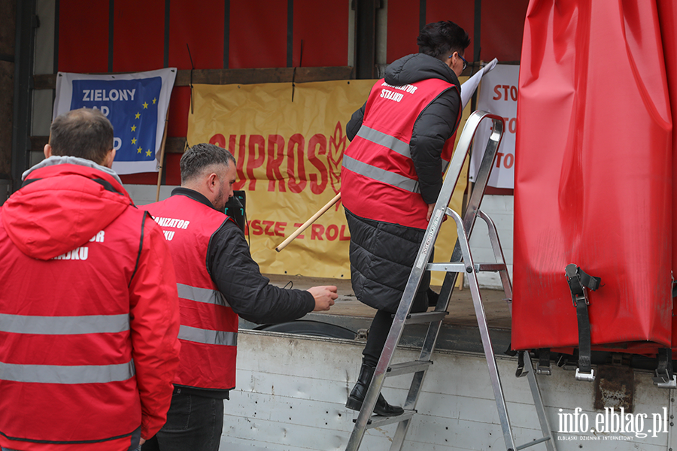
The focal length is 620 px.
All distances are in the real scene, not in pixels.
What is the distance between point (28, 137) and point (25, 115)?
0.83 ft

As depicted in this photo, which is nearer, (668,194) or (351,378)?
(668,194)

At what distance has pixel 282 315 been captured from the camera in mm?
2363

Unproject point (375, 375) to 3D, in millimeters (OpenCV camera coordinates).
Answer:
(164, 662, 2727)

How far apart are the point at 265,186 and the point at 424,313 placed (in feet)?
11.5

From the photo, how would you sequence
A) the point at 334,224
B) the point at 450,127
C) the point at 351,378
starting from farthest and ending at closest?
the point at 334,224 > the point at 351,378 > the point at 450,127

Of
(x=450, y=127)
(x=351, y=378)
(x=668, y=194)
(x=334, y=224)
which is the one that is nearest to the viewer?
(x=668, y=194)

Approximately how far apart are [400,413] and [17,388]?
1811 millimetres

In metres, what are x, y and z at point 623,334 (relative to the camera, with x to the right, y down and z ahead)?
(0.96, 0.37, 2.08)

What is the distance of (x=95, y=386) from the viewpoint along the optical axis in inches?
66.8

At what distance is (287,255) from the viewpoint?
19.4ft

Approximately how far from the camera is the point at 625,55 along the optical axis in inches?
83.4

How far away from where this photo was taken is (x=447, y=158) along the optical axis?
2893 mm

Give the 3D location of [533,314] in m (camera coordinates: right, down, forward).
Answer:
(0.74, 0.34, 2.35)

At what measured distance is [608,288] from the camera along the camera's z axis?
6.93 feet

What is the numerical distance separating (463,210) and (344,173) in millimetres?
2715

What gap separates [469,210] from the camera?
282cm

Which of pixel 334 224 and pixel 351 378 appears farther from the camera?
pixel 334 224

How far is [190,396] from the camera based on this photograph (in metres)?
2.32

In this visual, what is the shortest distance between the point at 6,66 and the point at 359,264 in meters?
5.80

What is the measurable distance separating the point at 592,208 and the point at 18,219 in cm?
182

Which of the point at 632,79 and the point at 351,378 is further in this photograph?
the point at 351,378

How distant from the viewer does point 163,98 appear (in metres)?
6.37
